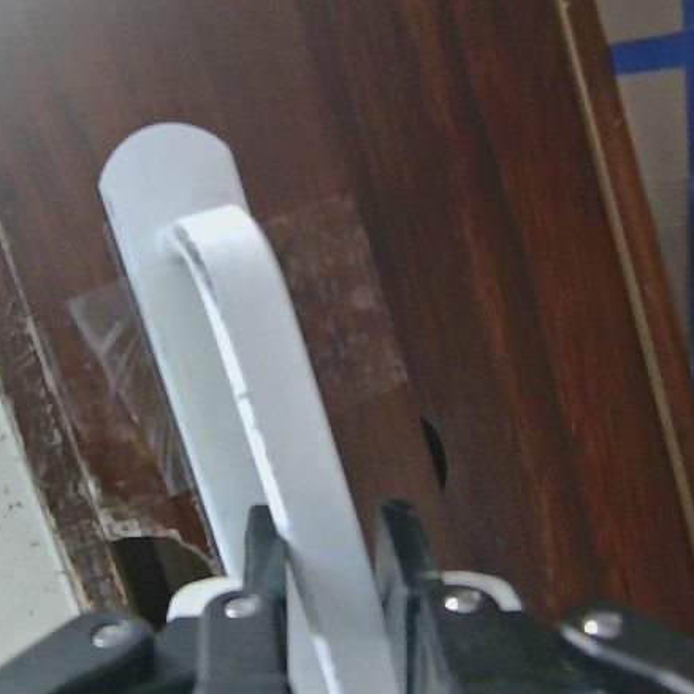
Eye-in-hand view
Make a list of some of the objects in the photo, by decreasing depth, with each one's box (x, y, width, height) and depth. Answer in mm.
1. blue tape: [612, 33, 74, 41]; 212 mm
2. clear tape: [68, 277, 125, 219]; 189 mm

